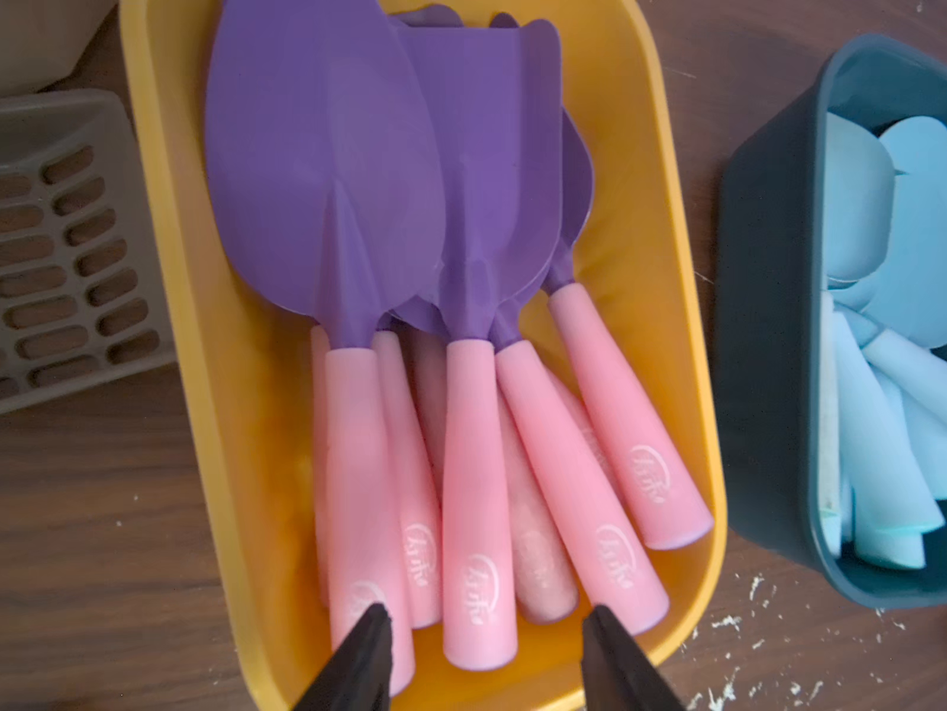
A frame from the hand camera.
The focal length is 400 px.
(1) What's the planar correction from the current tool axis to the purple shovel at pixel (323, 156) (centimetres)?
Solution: left 5.3; up 8.7
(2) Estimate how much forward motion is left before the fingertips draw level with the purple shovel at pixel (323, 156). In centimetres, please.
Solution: 8.7
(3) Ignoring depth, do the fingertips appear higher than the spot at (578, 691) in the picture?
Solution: yes
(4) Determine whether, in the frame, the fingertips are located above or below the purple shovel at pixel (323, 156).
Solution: below
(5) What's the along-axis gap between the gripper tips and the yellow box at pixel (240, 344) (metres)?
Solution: 0.055
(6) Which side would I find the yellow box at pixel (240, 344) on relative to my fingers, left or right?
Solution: left
